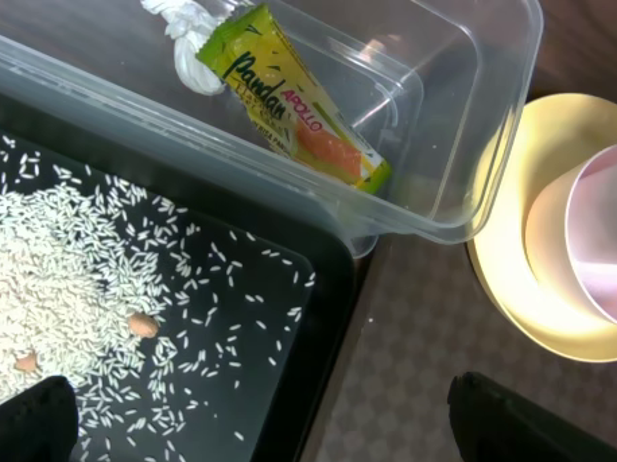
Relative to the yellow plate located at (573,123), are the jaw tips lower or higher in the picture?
lower
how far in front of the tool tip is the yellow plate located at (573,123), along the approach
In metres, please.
0.258
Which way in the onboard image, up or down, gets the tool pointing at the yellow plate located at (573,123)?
up
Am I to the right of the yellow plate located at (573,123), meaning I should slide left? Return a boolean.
false
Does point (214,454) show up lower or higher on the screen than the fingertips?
lower
